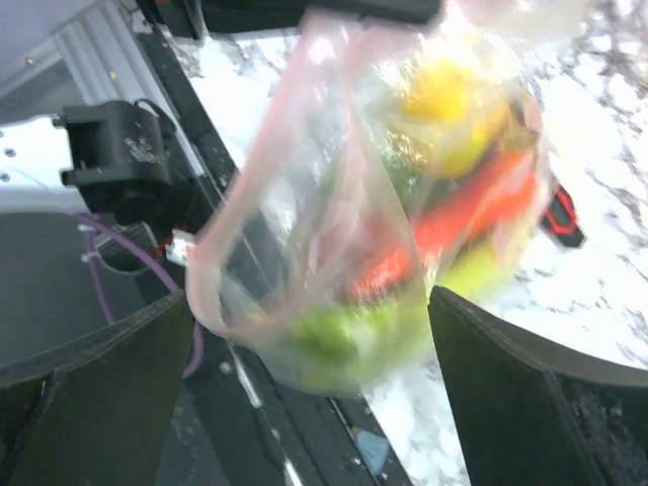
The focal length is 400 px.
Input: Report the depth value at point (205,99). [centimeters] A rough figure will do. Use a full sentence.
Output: The estimated depth of point (205,99) from the camera is 45 centimeters.
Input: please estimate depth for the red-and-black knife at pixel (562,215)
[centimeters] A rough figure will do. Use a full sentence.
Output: In camera coordinates, the red-and-black knife at pixel (562,215) has a depth of 36 centimeters.
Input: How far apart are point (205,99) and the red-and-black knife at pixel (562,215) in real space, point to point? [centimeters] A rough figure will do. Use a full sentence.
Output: A straight line from point (205,99) to the red-and-black knife at pixel (562,215) would be 39 centimeters long.
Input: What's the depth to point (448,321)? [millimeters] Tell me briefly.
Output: Along the camera's viewing axis, point (448,321) is 124 millimeters out.
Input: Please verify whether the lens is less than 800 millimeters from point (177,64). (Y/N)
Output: Y.
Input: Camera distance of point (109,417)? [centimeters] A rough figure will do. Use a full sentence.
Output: From where the picture was taken, point (109,417) is about 9 centimeters away.
